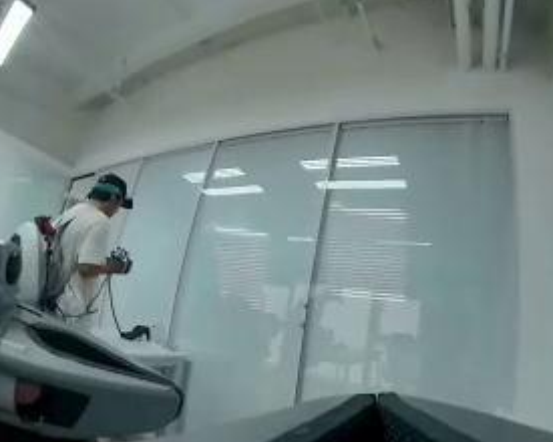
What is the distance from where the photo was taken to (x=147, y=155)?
3167mm

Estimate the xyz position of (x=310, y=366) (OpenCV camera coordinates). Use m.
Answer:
(0.151, 0.788, 1.557)

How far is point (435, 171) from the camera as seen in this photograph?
1.524 metres

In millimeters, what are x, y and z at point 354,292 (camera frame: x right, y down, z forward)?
(403, 381, 1555)

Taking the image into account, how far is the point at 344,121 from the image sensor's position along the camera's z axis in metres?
1.953

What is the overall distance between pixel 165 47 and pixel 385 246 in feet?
10.049

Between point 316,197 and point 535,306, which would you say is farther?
point 316,197

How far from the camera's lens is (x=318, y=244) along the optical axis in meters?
1.775

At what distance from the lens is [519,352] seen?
3.151 ft

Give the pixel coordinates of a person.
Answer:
(99, 242)

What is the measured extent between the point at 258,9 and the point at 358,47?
3.082 ft

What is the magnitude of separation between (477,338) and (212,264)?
1.739m

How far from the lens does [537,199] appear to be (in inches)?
44.03

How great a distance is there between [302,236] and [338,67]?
4.342 ft

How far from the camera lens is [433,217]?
144.5 centimetres

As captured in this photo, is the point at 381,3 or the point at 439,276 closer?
the point at 439,276

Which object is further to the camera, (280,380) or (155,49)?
(155,49)

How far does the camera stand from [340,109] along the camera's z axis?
2.010m
